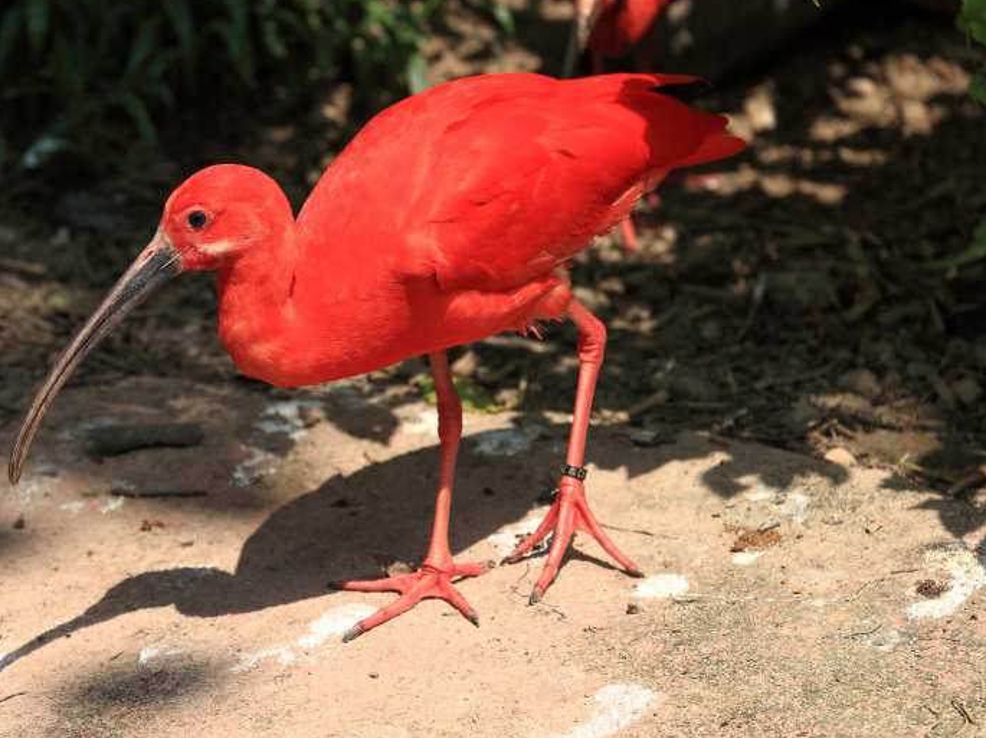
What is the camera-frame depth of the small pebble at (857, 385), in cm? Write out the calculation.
Edges: (839, 376), (881, 392)
Actual span across the view ≈ 14.8 cm
Span in the image = √((881 - 839)² + (392 - 376)²) = 45 px
Focal length ≈ 1190 px
Distance from the camera = focal length · actual span / span in the image = 1190 · 14.8 / 45 = 391.4 cm
